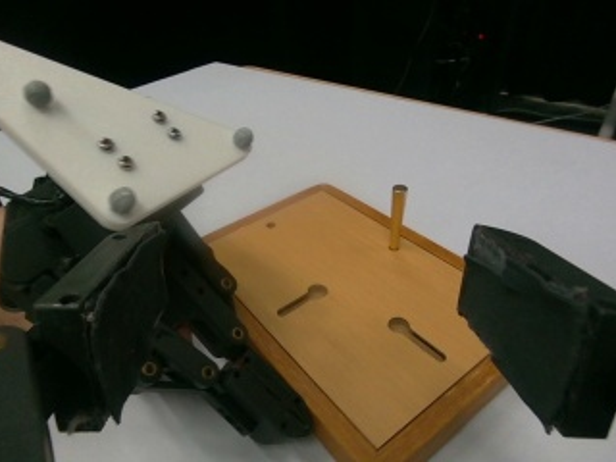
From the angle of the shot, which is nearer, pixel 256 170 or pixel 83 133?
pixel 83 133

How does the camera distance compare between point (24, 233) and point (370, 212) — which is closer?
point (24, 233)

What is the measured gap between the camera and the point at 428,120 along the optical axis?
0.448 metres

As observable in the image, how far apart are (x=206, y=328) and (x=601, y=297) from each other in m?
0.139

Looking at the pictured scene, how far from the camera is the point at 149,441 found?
0.181 m

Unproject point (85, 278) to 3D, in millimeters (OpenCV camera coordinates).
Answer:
(-37, 8, 67)

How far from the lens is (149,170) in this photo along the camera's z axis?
11.6 centimetres

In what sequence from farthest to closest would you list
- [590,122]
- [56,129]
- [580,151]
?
1. [590,122]
2. [580,151]
3. [56,129]

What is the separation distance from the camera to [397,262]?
24.0 centimetres

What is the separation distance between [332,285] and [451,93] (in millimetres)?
1885

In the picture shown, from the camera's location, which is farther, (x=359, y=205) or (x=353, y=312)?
(x=359, y=205)

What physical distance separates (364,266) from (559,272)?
163 mm

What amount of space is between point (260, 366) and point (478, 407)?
94 millimetres

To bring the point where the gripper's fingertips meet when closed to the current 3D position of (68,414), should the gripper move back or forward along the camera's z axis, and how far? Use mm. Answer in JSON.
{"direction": "back", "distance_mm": 48}

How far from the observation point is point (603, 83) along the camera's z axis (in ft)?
5.585

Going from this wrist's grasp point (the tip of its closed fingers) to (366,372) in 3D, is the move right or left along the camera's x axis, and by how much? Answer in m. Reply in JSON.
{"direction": "right", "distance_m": 0.026}

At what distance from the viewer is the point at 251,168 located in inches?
15.14

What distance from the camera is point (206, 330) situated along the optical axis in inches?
6.82

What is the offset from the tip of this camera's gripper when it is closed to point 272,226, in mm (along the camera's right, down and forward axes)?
(-23, -10, 164)

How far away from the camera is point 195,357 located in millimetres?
155

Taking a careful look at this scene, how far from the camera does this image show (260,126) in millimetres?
464

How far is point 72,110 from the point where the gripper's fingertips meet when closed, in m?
0.077

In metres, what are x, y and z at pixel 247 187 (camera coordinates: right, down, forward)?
(-0.053, -0.037, 0.357)

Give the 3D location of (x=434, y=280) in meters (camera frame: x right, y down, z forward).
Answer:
(0.066, 0.026, 0.228)

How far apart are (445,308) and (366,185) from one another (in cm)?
15.8

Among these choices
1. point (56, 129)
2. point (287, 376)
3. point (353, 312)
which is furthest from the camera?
point (353, 312)

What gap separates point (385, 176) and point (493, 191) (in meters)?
0.082
